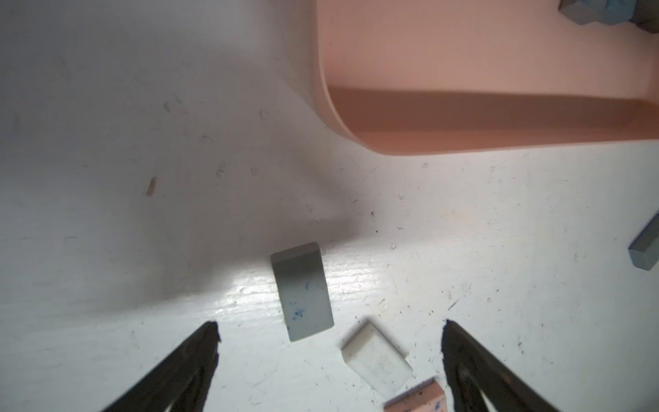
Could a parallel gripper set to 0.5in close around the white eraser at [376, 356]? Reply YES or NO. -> NO.
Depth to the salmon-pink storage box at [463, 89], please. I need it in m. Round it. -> 0.13m.
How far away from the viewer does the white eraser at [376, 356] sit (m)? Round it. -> 0.14m.
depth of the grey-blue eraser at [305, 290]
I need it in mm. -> 118mm.
